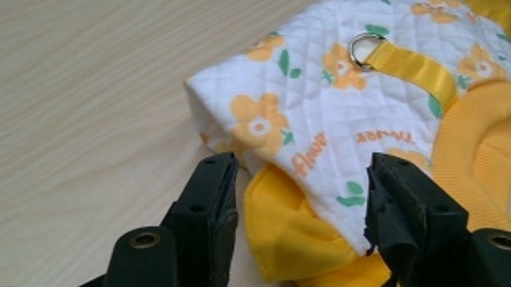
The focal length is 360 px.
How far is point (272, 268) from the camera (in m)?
0.14
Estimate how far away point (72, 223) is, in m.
0.16
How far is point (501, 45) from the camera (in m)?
0.22
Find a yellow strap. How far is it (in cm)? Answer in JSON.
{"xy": [397, 61], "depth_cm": 18.8}
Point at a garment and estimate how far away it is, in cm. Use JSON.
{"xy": [292, 109], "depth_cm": 16.3}
